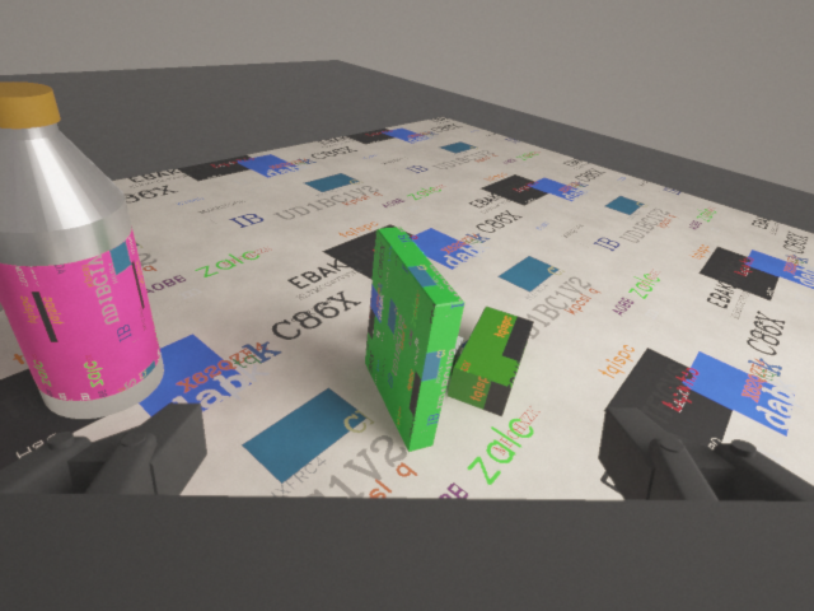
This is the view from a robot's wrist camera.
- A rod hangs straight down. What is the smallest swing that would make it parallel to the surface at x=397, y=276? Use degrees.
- Roughly 0°
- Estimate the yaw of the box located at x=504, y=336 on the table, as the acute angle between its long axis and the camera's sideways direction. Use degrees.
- Roughly 67°
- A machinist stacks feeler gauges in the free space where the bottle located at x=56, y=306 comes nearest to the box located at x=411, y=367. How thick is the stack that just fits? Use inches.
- Roughly 5.4 inches
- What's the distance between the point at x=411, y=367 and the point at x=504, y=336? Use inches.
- Roughly 4.3 inches
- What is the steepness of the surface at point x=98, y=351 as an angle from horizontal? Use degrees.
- Roughly 90°
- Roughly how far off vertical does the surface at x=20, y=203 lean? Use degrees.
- Roughly 31°
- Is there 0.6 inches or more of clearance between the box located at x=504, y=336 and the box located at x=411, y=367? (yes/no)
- Yes
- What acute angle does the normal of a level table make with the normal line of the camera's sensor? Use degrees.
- Roughly 56°
